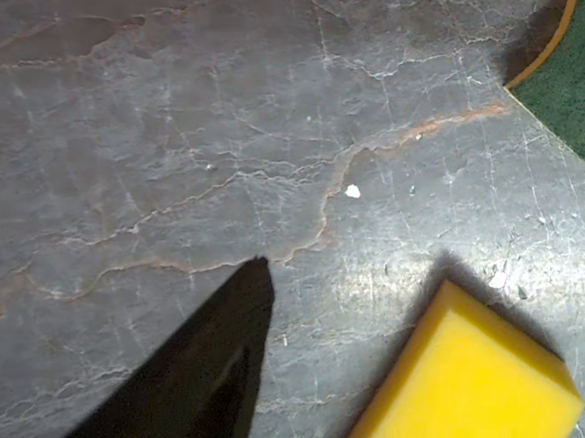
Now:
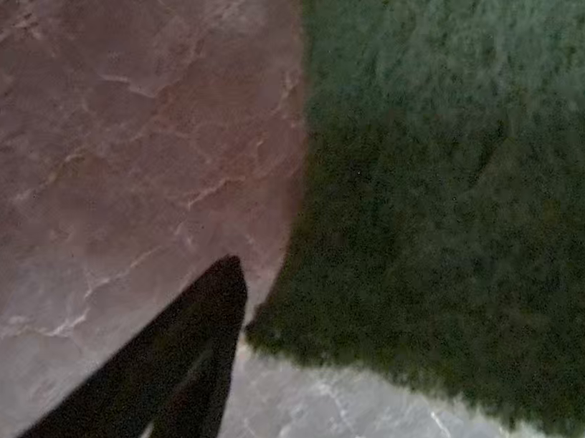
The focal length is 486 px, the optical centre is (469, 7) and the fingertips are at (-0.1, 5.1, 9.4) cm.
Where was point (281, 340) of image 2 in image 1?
[529, 95]
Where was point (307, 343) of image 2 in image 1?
[537, 101]
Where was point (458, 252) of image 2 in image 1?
out of view
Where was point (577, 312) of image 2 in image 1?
out of view
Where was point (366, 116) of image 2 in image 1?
out of view
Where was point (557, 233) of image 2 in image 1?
out of view
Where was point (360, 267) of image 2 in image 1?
[568, 79]
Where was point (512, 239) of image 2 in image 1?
out of view
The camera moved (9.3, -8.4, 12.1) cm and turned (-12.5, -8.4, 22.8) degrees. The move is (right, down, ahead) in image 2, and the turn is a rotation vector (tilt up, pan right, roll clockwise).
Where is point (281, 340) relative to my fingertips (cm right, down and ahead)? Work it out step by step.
In image 1: (529, 95)
Lens distortion: small
Corrected for the turn = (529, 95) rotated by (12.5, 8.4, -22.8) degrees = (610, -53)
Disparity in y = -53 - 340 = -393 px
Pixels from centre = -53 - 7 = -60 px
Depth = (focal length · move down - pixels from centre · move ahead) / disparity = (486 · (-8.4) - (-60) · 12.1) / (-393) = (-4082.4 - (-726)) / (-393) = -3356.4 / (-393) = 8.5 cm
Right of the camera ≈ -3.3 cm
Down from the camera ≈ 5.5 cm
Offset = (right, down, depth) - fingertips = (-3.3, 5.5, 8.5) - (-0.1, 5.1, 9.4) = (-3.2, 0.4, -0.9) cm
If I closed now, would that point be between the fingertips? maybe
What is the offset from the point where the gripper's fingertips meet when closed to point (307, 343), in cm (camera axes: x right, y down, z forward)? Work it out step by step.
In image 1: (537, 101)
Lens distortion: small
Corrected for the turn = (537, 101) rotated by (12.5, 8.4, -22.8) degrees = (620, -51)
Disparity in y = -51 - 343 = -394 px
Pixels from centre = -51 - 7 = -58 px
Depth = (focal length · move down - pixels from centre · move ahead) / disparity = (486 · (-8.4) - (-58) · 12.1) / (-394) = (-4082.4 - (-701.8)) / (-394) = -3380.6 / (-394) = 8.6 cm
Right of the camera ≈ -2.9 cm
Down from the camera ≈ 5.6 cm
Offset = (right, down, depth) - fingertips = (-2.9, 5.6, 8.6) - (-0.1, 5.1, 9.4) = (-2.8, 0.5, -0.8) cm
If I closed now, would that point be between the fingertips? maybe
